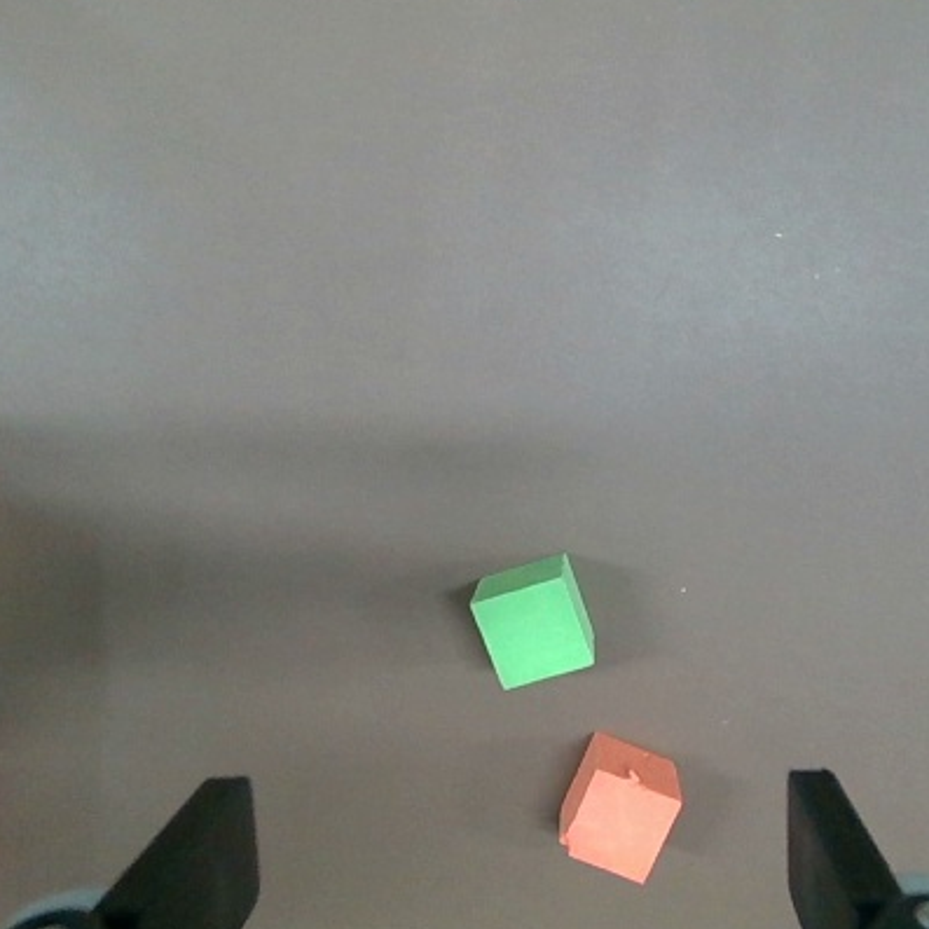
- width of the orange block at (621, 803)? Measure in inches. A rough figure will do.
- 3 inches
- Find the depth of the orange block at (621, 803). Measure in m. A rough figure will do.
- 0.57 metres
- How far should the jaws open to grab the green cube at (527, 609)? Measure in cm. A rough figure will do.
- 6 centimetres
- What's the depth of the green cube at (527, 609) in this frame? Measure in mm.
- 553 millimetres
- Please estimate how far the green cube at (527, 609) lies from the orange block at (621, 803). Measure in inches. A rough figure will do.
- 5 inches
